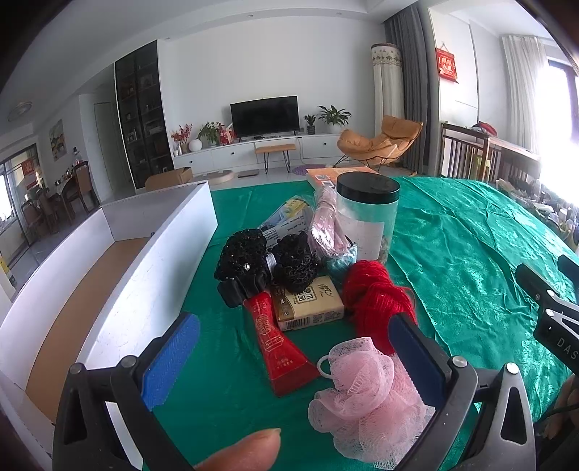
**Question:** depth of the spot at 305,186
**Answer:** Approximately 61 cm

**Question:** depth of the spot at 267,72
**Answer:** Approximately 223 cm

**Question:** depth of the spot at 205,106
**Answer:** Approximately 242 cm

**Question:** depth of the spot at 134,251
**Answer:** Approximately 39 cm

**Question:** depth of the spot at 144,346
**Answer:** Approximately 17 cm

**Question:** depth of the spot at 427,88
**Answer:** Approximately 169 cm

